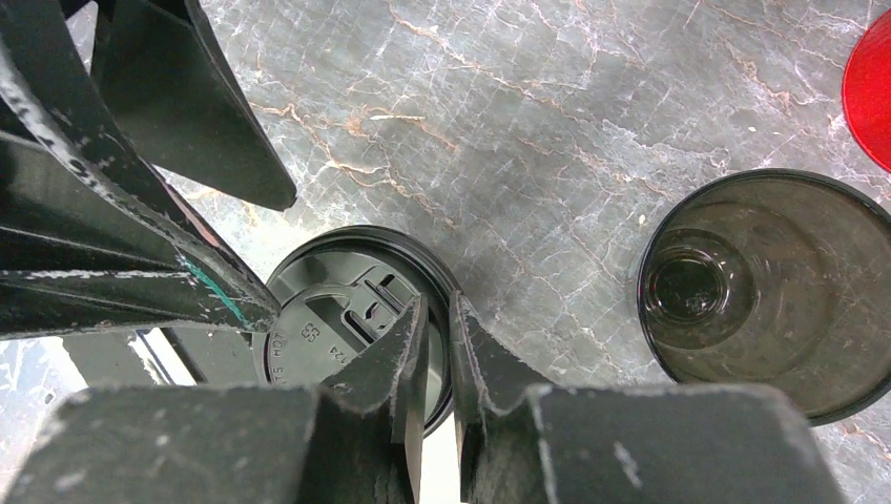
Question: lateral offset of the black cup at 765,273 from the gripper fingers (cm)?
Answer: 16.1 to the right

Question: Give the along-axis distance from the fingertip plane to the black cup at 765,273. In cm, please. Just the number.
Answer: 5.2

